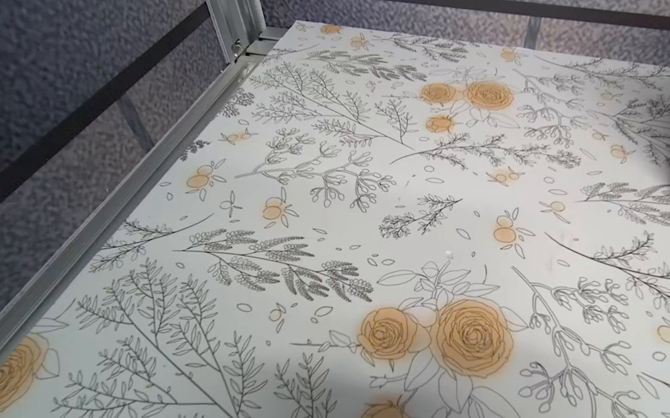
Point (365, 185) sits 25.8 centimeters from the camera.
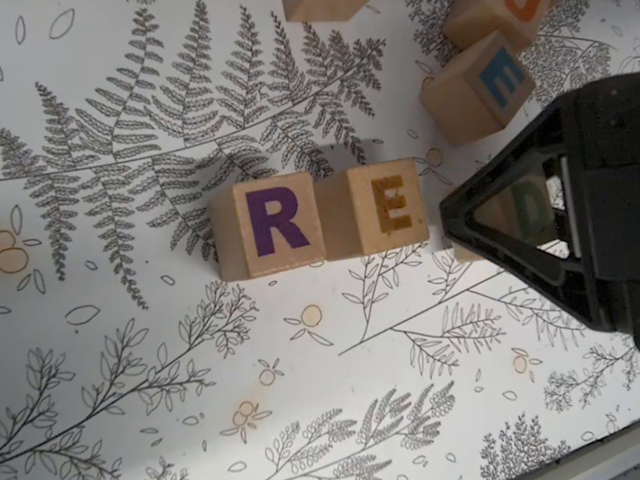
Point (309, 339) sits 21.5 centimeters from the camera.
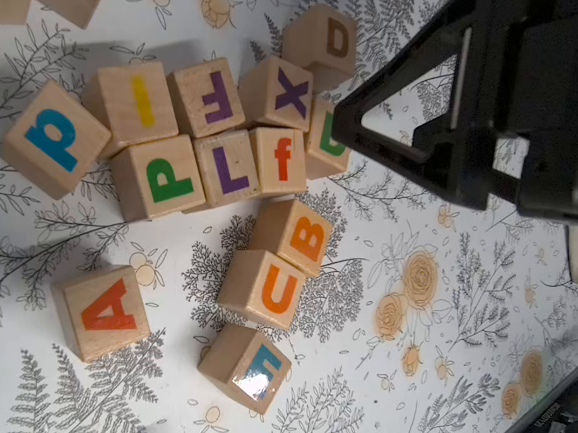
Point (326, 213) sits 27.8 centimeters from the camera.
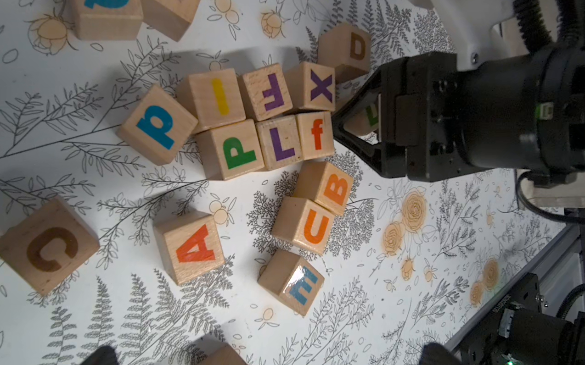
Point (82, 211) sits 16.0 centimeters from the camera.
